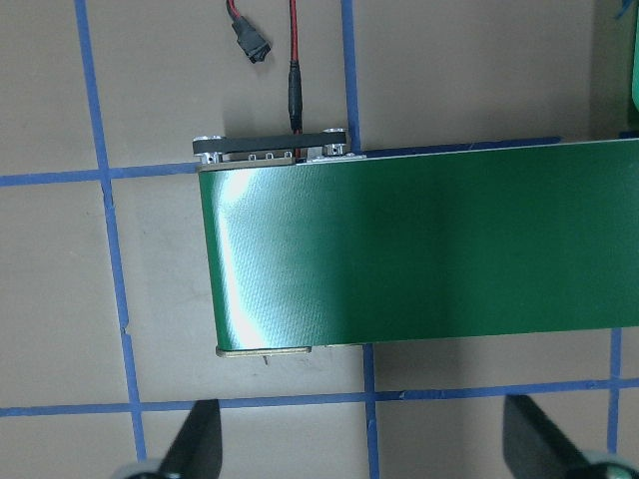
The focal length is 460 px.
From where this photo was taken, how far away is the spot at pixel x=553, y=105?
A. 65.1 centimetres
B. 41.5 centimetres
B. 41.5 centimetres
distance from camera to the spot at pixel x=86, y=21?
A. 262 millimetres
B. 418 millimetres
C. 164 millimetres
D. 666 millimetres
B. 418 millimetres
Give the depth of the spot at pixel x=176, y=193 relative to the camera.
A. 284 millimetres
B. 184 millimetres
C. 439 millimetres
C. 439 millimetres
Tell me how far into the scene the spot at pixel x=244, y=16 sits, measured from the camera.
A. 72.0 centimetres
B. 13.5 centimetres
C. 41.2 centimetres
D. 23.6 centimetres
C. 41.2 centimetres
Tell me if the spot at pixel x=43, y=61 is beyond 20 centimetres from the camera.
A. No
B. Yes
B. Yes
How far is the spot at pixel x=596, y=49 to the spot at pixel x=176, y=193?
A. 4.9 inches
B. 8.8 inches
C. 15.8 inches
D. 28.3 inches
C. 15.8 inches
